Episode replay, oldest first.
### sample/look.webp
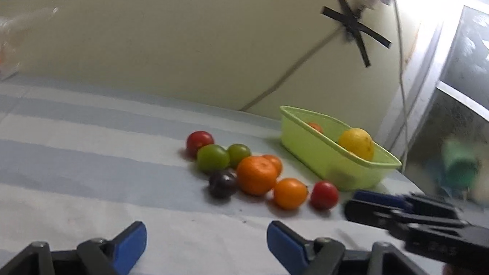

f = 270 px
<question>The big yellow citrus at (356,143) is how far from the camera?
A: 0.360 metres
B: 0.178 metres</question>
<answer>A</answer>
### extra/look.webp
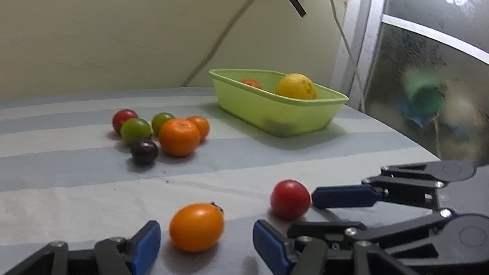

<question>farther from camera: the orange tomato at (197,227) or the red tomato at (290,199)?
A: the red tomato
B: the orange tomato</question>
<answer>A</answer>
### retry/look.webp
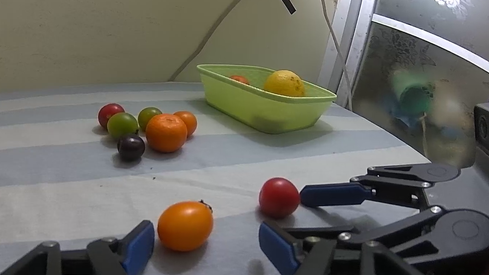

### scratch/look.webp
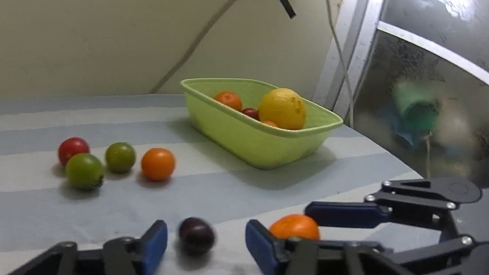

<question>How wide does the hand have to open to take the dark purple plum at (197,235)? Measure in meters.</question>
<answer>0.023 metres</answer>
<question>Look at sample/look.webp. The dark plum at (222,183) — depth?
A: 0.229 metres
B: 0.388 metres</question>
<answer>A</answer>
